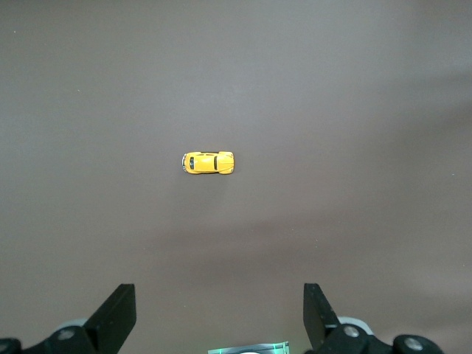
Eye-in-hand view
End to end, the yellow beetle car spans about eleven centimetres.
The real width of the yellow beetle car is roughly four centimetres.
The camera is separated from the yellow beetle car by fifty-nine centimetres.
